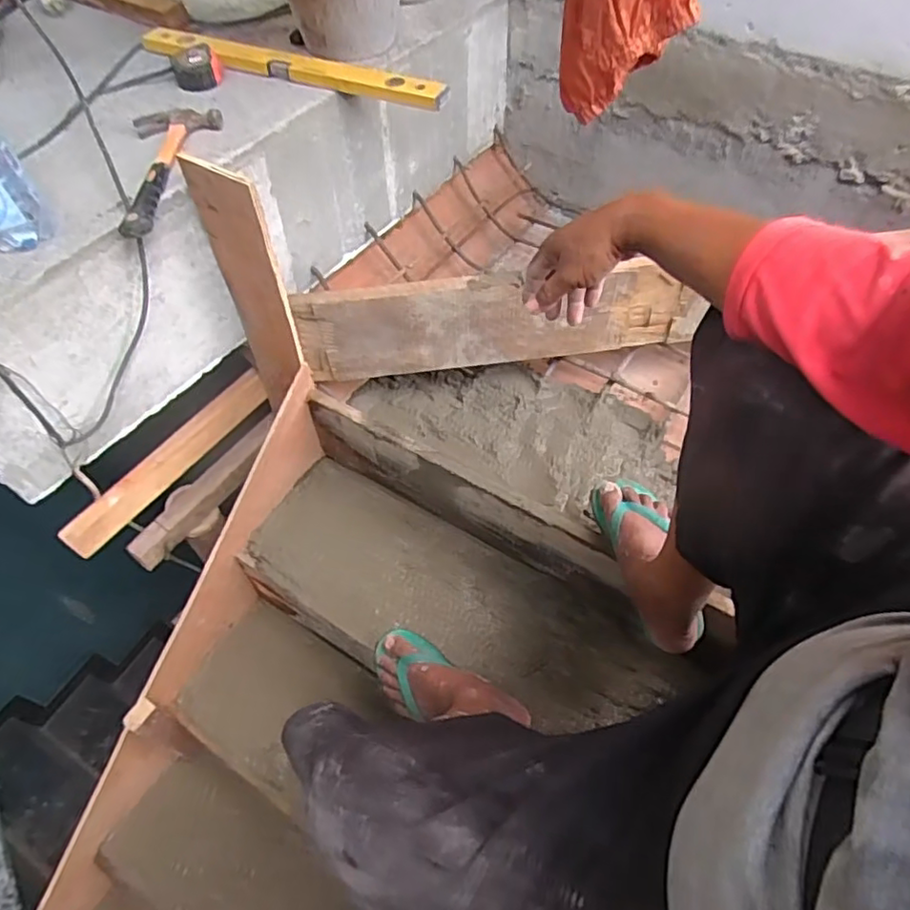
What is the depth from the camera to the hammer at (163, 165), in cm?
87.2
